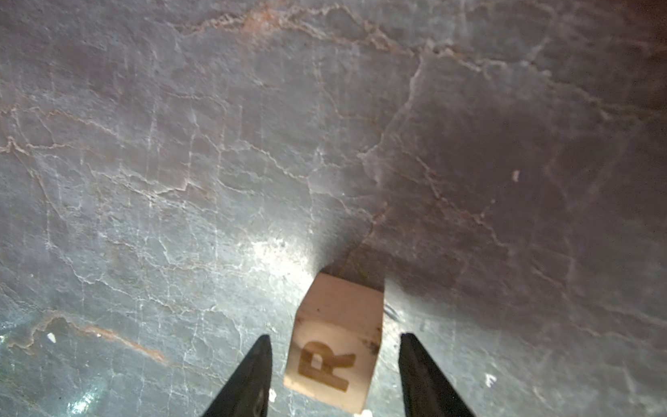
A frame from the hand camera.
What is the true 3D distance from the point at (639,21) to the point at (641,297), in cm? It comes to 9 cm.
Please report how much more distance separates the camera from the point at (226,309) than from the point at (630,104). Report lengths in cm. by 5 cm
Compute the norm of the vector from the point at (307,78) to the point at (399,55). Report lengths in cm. It's about 4 cm.
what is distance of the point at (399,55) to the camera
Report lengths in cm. Around 10 cm.
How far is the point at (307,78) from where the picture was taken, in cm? It's about 10 cm away.
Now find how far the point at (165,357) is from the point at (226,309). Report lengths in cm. I get 5 cm.
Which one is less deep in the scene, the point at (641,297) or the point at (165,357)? It's the point at (641,297).
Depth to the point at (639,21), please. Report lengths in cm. Maybe 8 cm.
